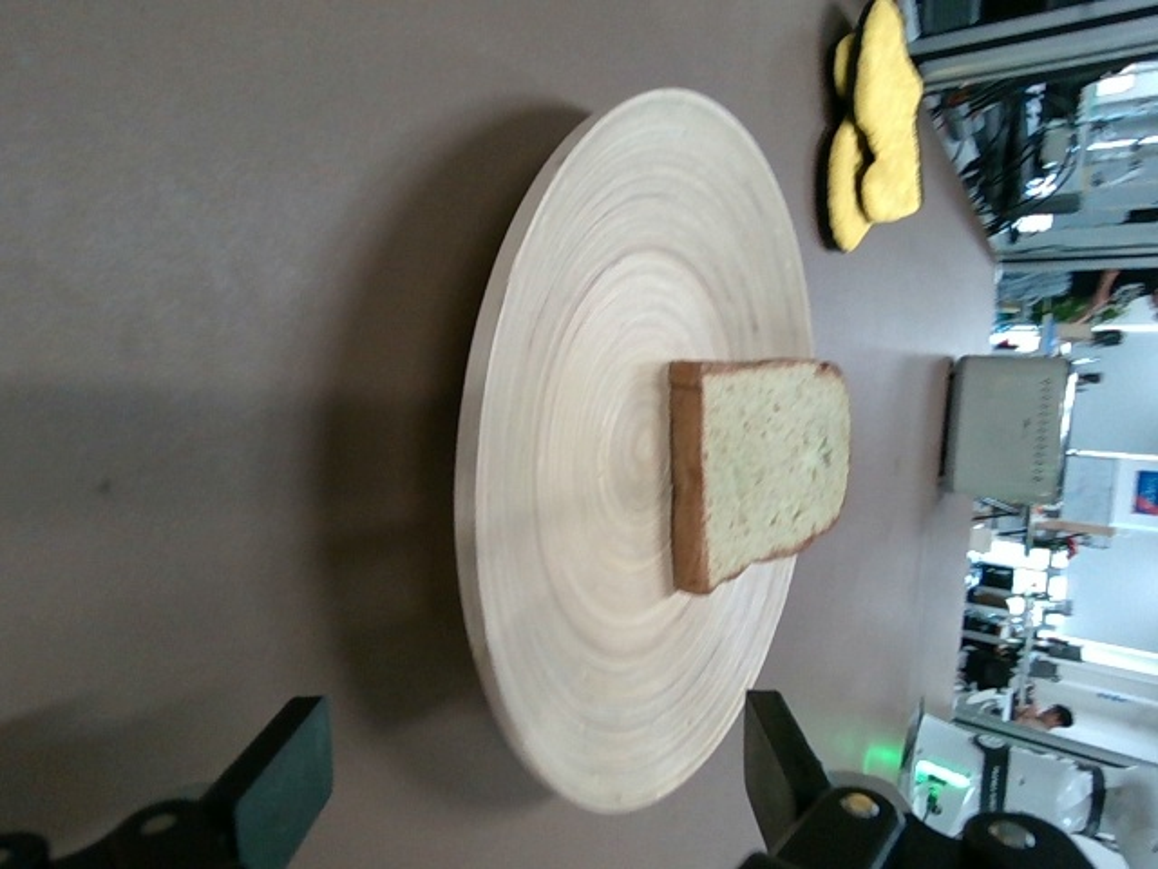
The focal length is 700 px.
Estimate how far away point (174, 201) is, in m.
0.161
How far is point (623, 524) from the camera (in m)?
0.322
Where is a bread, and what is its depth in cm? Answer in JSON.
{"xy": [757, 426], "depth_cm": 36.7}
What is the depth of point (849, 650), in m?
0.758
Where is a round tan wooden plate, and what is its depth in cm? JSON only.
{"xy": [648, 254], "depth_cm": 30.9}
